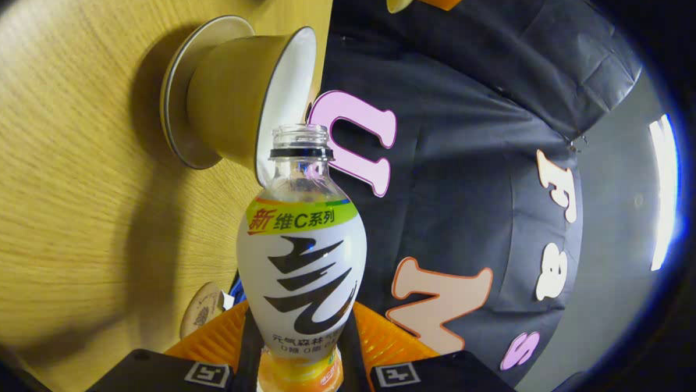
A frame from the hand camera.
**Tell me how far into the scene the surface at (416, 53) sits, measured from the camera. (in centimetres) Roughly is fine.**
Somewhere near 68 cm.

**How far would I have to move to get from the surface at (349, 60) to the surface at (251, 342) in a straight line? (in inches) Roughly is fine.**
Just about 33 in.

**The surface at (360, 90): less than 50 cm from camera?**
No

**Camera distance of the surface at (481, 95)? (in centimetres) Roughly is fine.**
The surface at (481, 95) sits about 70 cm away.

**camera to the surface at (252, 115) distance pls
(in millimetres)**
Looks like 62 mm.

